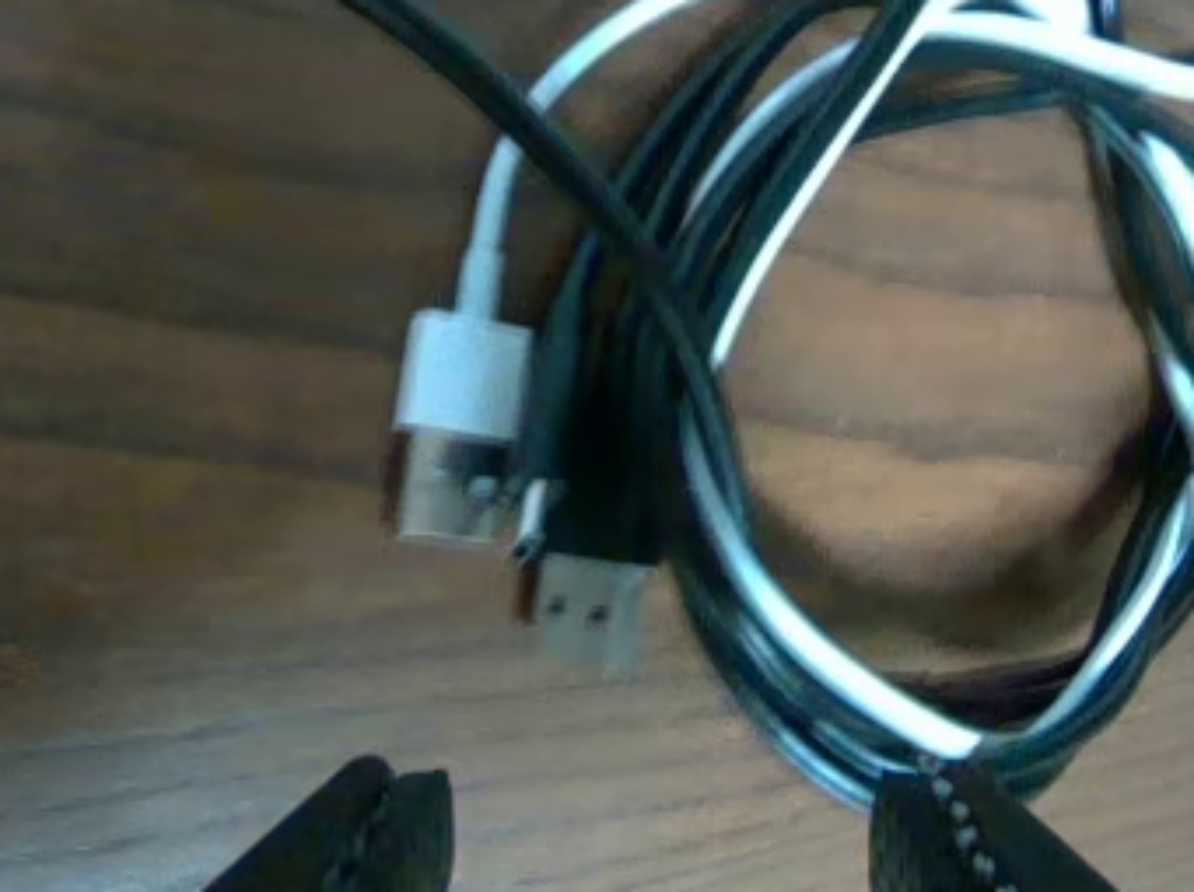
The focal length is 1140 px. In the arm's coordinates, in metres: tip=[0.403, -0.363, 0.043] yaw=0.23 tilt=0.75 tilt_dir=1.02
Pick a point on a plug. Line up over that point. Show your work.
Plug: at (460, 400)
Where the gripper would land: (441, 723)
Gap right in the picture ≈ 0.000 m
Gap up in the picture ≈ 0.038 m
Picture right, in the arm's axes = (cos(yaw), sin(yaw)) = (cos(0.23), sin(0.23)) = (0.974, 0.228)
Picture up, in the arm's axes = (-sin(yaw), cos(yaw)) = (-0.228, 0.974)
Move = gap right × picture right + gap up × picture up = 0.000 × (0.974, 0.228) + 0.038 × (-0.228, 0.974) = (-0.009, 0.037) m
Target = tip + move = (0.403, -0.363) + (-0.009, 0.037) = (0.394, -0.326) m
Length of the move = √((-0.009)² + 0.037²) = 0.038 m
Lined up already (within 0.02 m)? 0.038 ≥ 0.02, so no
